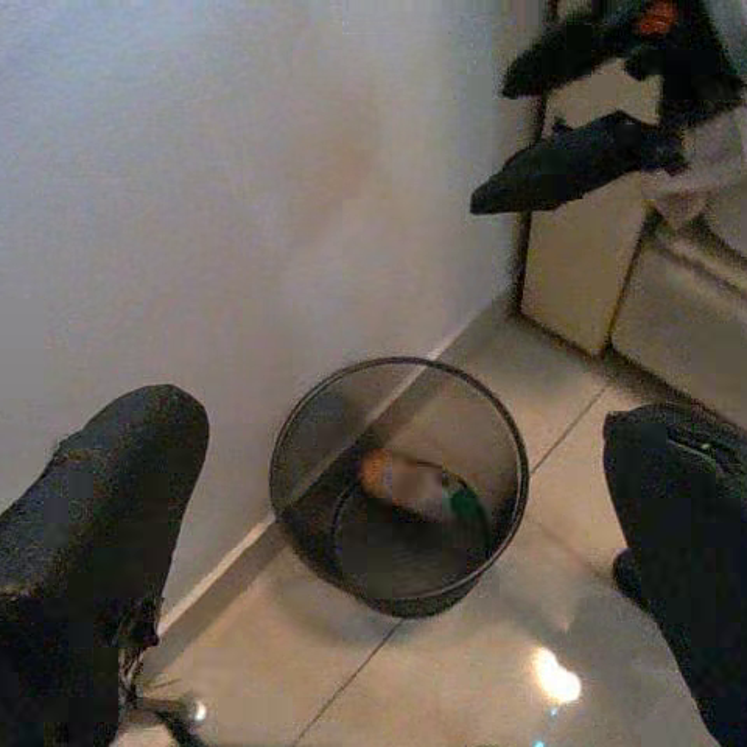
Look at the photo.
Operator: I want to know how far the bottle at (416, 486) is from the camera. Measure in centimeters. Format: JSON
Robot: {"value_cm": 80.5}
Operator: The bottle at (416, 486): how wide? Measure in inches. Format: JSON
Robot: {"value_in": 2.7}
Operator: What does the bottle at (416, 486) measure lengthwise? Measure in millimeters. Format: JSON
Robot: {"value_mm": 165}
